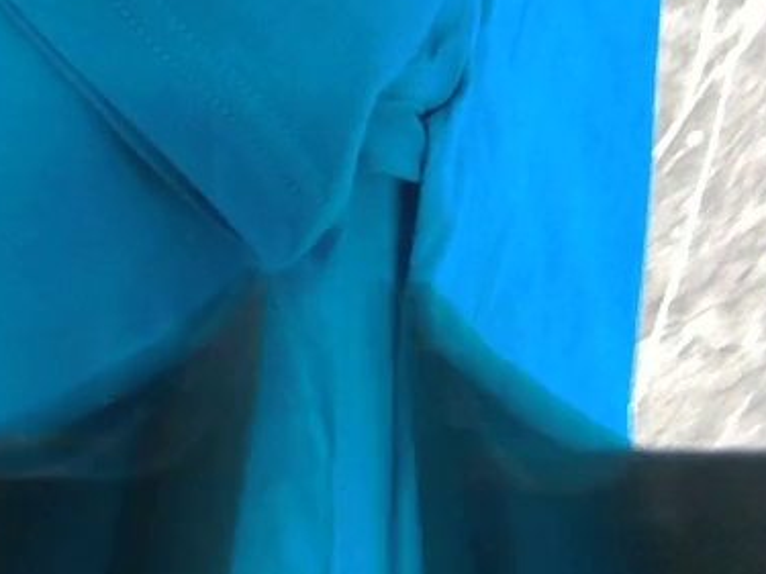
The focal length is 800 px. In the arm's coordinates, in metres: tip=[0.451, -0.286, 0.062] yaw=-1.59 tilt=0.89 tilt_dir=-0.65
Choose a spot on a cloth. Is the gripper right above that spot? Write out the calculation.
Cloth: at (172, 11)
Spot straight below the gripper: (260, 262)
Gap right in the image: about -0.017 m
Gap up in the image: about 0.052 m
Image right, in the arm's axes = (cos(yaw), sin(yaw)) = (cos(-1.59), sin(-1.59)) = (-0.019, -1.000)
Image up, in the arm's axes = (-sin(yaw), cos(yaw)) = (1.000, -0.019)
Move = gap right * image right + gap up * image up = -0.017 * (-0.019, -1.000) + 0.052 * (1.000, -0.019) = (0.052, 0.016) m
Target = tip + move = (0.451, -0.286) + (0.052, 0.016) = (0.503, -0.270) m
Length of the move = sqrt(0.052^2 + 0.016^2) = 0.054 m
Lined up (within 0.02 m)? 0.054 >= 0.02, so no
